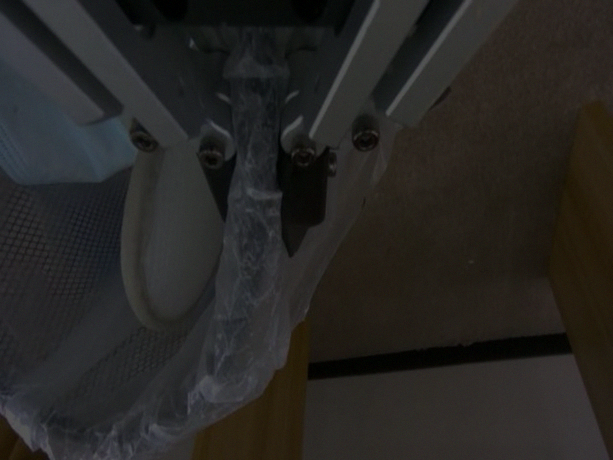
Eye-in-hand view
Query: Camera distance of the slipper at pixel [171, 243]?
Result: The depth is 5.9 in.
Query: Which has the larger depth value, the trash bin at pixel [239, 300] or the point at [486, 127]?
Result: The point at [486, 127] is the more distant one.
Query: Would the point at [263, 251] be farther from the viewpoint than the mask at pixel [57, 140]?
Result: no
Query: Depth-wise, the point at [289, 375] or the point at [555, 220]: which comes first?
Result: I'd say the point at [555, 220].
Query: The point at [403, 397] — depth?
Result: Approximately 38.4 in.
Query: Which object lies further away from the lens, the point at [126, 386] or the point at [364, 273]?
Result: It's the point at [364, 273].
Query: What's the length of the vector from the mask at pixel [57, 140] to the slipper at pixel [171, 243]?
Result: Straight line: 3.1 in.
